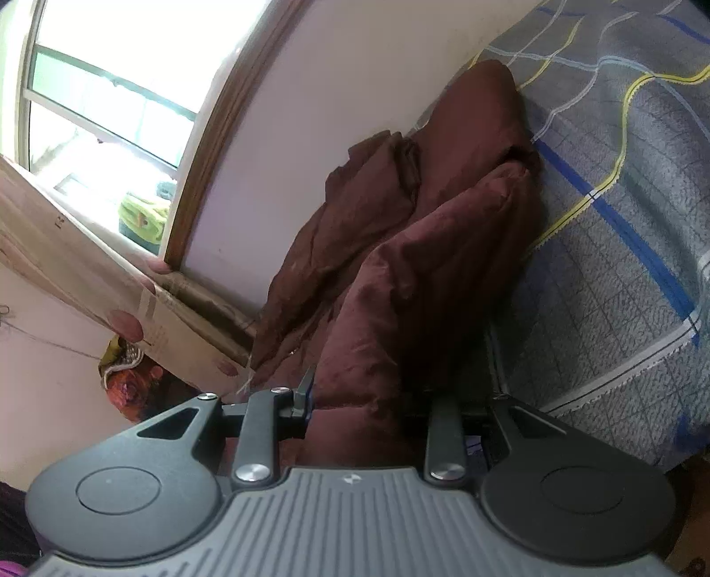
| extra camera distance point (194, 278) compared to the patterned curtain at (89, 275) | 258 mm |
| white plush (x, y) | not visible |
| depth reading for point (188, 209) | 870 mm |
